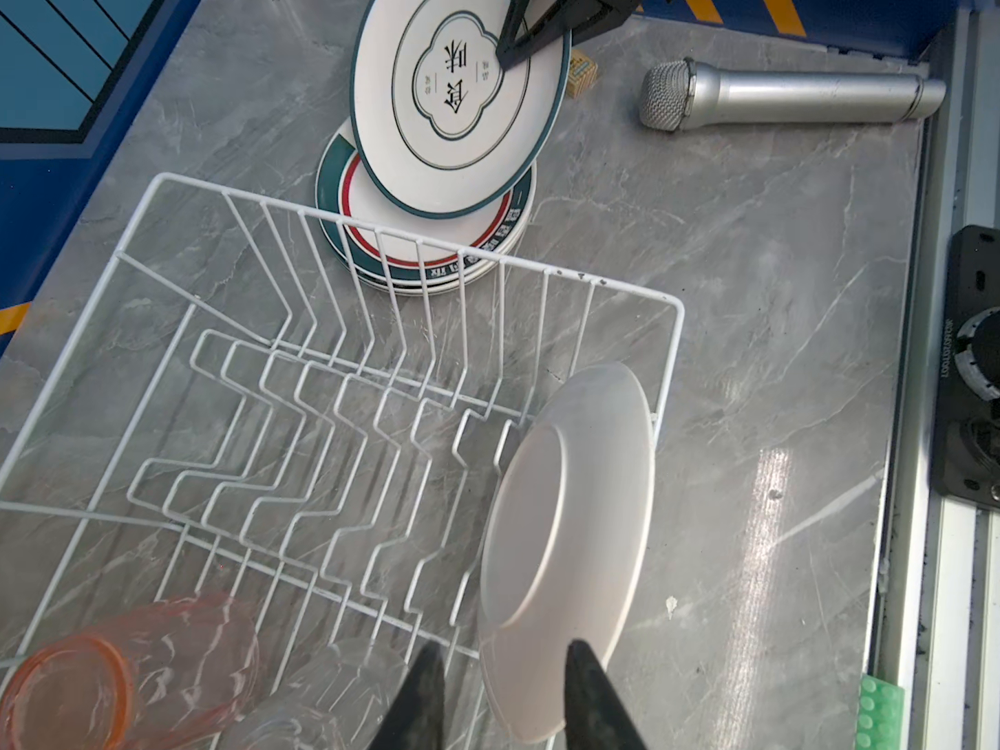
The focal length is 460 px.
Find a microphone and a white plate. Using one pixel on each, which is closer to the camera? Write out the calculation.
Microphone: pixel (791, 93), depth ≈ 37.0 cm
White plate: pixel (565, 537), depth ≈ 19.3 cm
Depths: 19.3 < 37.0
Answer: white plate
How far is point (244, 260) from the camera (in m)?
0.406
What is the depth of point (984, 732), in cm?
28.3
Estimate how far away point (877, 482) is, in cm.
32.2
